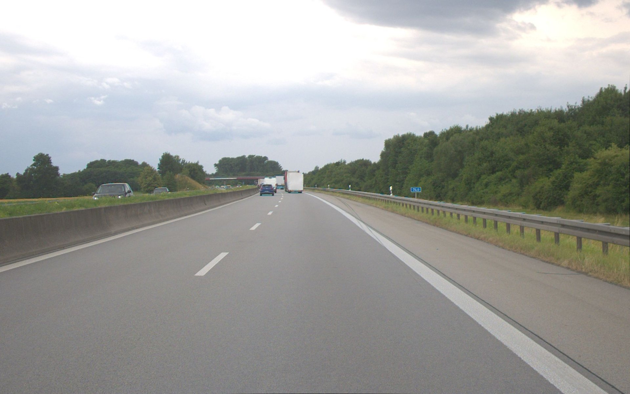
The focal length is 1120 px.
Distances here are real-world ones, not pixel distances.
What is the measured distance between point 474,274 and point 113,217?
16.4 metres

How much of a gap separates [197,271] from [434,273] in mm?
4052

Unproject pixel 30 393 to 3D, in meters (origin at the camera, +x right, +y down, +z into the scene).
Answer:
(-2.07, 1.46, 8.25)

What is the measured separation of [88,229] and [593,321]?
1881 cm

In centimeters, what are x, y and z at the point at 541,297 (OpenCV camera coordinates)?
(306, 138, 1500)

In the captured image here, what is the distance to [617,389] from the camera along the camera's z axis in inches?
326

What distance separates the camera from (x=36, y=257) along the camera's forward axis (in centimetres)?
2282

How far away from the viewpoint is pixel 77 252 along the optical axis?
967 inches

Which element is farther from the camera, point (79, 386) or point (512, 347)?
point (512, 347)

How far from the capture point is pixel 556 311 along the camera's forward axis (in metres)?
13.4

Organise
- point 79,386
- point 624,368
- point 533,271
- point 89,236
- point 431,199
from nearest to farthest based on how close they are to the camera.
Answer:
point 79,386 < point 624,368 < point 533,271 < point 89,236 < point 431,199

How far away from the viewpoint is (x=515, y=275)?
18.5m

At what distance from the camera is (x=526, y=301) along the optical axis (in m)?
14.6

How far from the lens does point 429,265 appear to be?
813 inches

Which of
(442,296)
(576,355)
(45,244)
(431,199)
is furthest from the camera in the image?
(431,199)

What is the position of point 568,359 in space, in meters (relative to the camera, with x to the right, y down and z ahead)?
(2.23, 1.44, 9.80)

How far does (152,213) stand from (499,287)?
25.7m

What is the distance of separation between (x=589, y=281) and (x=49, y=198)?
57.4ft

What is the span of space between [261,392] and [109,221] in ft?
80.1

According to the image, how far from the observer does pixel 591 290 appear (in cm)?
1597

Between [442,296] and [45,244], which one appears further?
[45,244]

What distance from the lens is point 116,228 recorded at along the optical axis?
107 feet

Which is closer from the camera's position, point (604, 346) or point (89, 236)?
point (604, 346)
